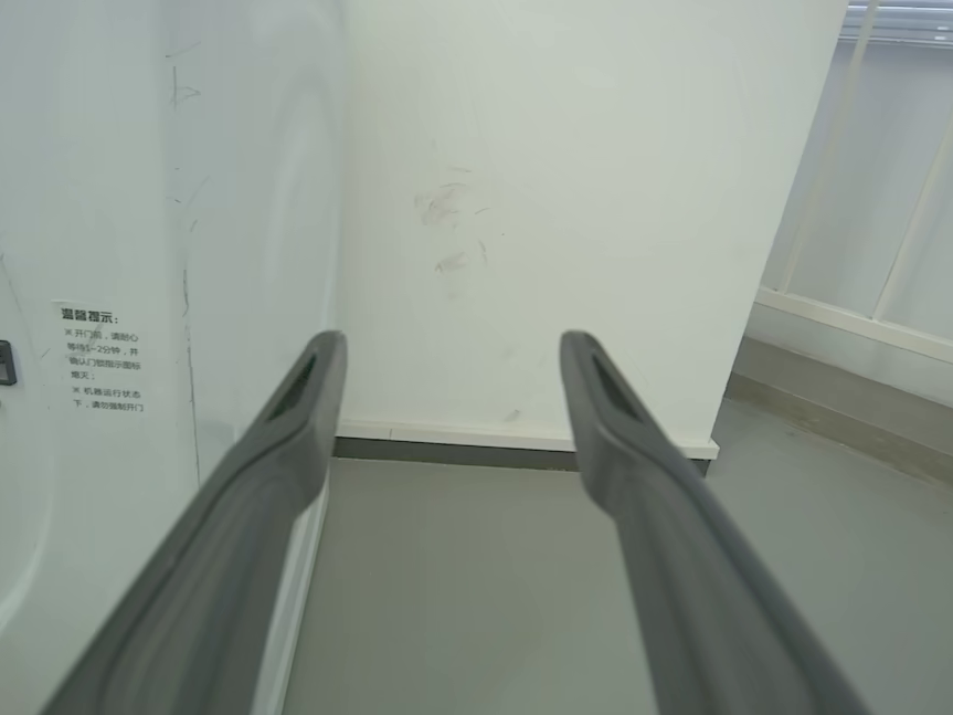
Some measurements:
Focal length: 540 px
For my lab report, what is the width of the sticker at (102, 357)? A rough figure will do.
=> 34 millimeters
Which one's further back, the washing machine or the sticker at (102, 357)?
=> The sticker
